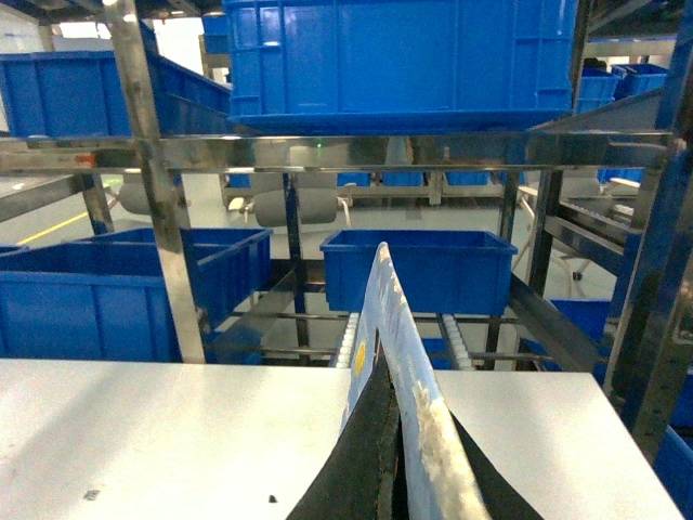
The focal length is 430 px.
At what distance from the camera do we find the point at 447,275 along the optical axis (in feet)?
3.439

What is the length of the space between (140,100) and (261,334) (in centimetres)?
61.6

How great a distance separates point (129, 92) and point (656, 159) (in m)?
0.654

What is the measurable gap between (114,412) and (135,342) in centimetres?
18.6

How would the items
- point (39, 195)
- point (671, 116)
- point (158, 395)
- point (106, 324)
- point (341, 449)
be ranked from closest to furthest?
point (341, 449) < point (671, 116) < point (158, 395) < point (106, 324) < point (39, 195)

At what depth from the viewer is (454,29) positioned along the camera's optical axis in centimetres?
49.9

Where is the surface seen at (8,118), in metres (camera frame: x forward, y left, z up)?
(0.858, 0.698, 0.304)

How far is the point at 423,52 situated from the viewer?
508 mm

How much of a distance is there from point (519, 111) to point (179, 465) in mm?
585

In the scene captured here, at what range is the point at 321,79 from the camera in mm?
527

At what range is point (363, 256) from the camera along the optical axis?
3.462 feet

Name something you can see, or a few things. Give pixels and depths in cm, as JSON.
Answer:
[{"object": "table", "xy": [164, 434], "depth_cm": 56.2}]

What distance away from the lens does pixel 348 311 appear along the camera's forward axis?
112.3 centimetres

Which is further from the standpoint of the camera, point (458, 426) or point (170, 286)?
point (170, 286)

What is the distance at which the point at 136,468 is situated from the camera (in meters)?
0.516

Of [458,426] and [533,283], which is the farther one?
[533,283]

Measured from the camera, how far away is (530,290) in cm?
108.1

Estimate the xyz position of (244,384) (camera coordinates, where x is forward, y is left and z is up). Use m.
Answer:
(0.642, 0.168, -0.168)
